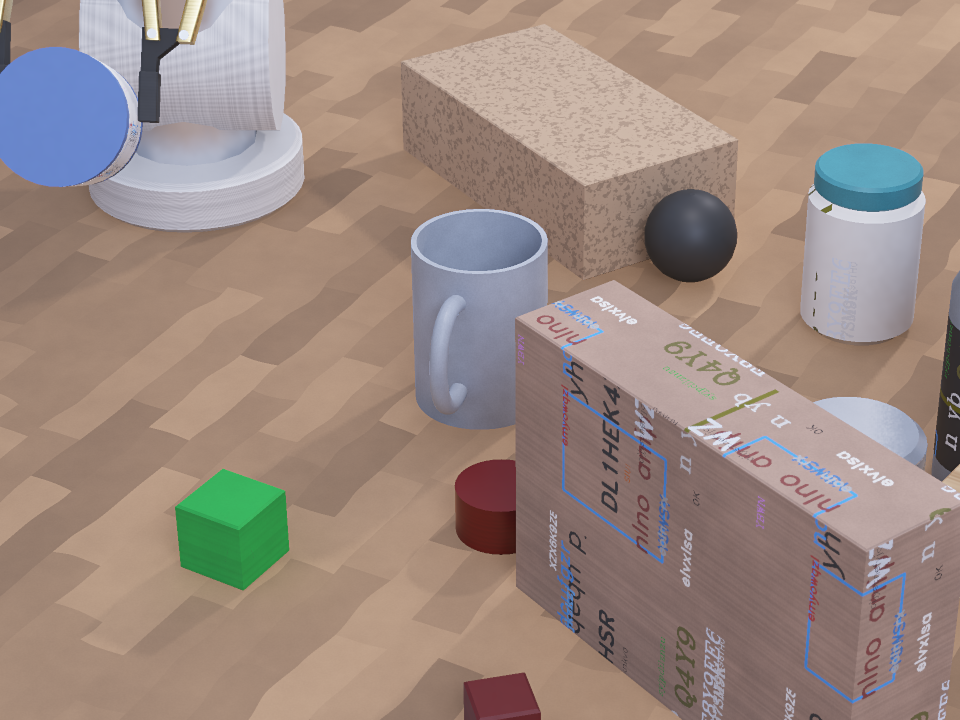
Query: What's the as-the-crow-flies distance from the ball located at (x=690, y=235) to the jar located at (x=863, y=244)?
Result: 0.12 m
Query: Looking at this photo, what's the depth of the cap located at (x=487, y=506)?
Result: 1.15 m
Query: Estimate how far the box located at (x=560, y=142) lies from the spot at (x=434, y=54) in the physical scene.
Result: 0.16 m
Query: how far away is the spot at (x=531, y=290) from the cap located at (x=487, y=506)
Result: 0.14 m
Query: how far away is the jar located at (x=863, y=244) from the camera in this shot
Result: 1.30 m
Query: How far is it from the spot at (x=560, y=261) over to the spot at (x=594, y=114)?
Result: 0.10 m
